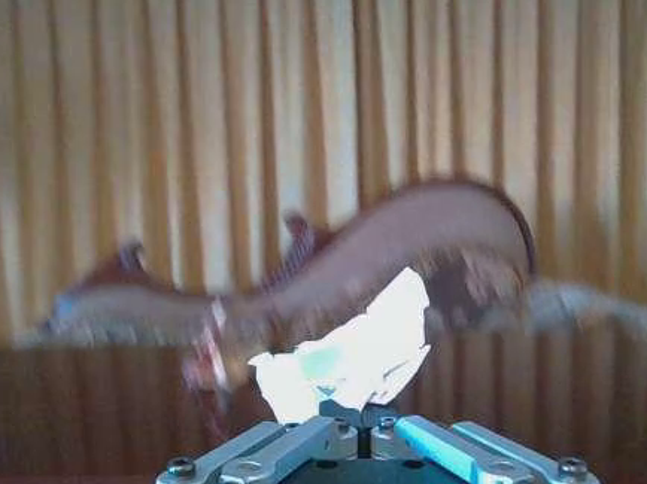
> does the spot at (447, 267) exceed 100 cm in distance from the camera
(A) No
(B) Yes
(B)
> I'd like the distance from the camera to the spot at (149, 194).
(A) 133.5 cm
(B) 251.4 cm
(B)
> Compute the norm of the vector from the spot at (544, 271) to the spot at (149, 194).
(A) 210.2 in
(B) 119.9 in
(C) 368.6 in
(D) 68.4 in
(D)
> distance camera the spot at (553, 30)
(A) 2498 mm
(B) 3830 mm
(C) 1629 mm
(A)
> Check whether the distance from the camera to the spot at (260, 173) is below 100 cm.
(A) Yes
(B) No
(B)
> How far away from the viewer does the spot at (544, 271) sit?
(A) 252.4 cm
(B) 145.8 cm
(A)
